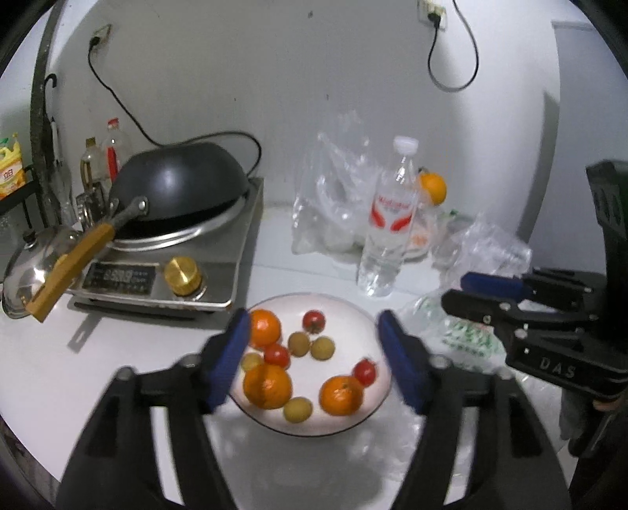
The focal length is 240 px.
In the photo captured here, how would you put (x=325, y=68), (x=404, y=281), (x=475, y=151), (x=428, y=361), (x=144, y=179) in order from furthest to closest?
1. (x=475, y=151)
2. (x=325, y=68)
3. (x=404, y=281)
4. (x=144, y=179)
5. (x=428, y=361)

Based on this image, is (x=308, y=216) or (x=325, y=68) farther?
(x=325, y=68)

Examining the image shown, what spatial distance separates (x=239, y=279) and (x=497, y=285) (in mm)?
340

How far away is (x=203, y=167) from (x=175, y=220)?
0.11m

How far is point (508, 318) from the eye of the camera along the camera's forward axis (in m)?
0.09

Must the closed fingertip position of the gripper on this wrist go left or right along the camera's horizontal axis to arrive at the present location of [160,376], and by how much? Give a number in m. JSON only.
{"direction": "left", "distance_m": 0.053}

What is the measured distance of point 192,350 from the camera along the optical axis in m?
0.24

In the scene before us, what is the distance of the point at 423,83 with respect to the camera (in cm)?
47.6

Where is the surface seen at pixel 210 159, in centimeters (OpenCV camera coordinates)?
(-18.1, -16.7, 37.6)

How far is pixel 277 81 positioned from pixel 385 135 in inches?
12.17

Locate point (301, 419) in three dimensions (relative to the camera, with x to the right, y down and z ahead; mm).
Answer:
(-9, 145, 174)

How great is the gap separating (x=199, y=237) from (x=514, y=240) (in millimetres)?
476

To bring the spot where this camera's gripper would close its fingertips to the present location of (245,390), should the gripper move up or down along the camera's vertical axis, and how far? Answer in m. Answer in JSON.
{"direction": "down", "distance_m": 0.083}

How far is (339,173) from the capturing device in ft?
1.16

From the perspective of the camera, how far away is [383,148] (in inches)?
22.78

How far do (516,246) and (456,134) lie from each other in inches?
17.84

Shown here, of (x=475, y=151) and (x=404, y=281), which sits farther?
(x=475, y=151)

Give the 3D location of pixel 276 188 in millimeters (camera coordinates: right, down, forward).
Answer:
(-97, -174, 624)

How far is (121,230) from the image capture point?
0.28 metres

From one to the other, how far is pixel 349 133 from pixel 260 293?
0.32 meters

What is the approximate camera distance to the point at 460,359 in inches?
9.86

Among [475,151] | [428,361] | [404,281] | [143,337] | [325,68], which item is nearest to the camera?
[428,361]

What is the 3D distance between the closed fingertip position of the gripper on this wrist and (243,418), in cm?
15.1

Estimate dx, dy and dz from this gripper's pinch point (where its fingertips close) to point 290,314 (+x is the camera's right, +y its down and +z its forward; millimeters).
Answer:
(-27, 41, 159)

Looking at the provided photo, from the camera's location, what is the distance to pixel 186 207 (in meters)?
0.33

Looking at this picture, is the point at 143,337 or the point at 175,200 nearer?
the point at 143,337

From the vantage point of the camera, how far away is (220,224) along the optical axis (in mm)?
339
